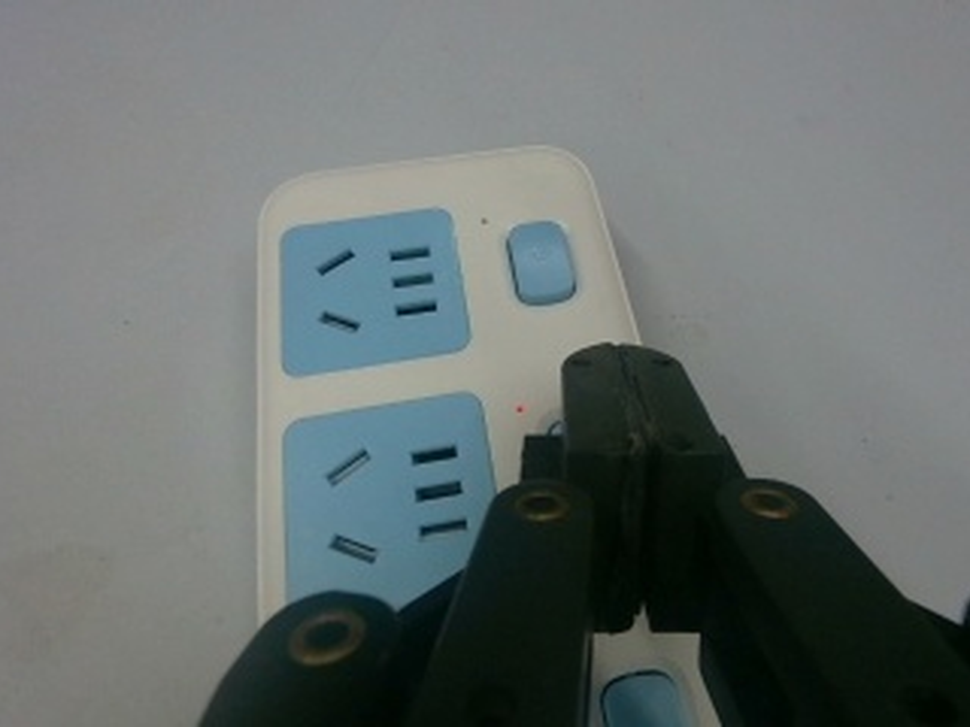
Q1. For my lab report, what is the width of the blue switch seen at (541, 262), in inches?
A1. Somewhere near 0.5in.

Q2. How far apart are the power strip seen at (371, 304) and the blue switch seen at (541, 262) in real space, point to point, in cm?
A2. approx 3.3cm

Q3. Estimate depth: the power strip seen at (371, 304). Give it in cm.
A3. That's 12.3cm.

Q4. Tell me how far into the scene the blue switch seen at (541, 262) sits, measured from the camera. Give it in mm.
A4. The camera is 127mm from the blue switch seen at (541, 262).

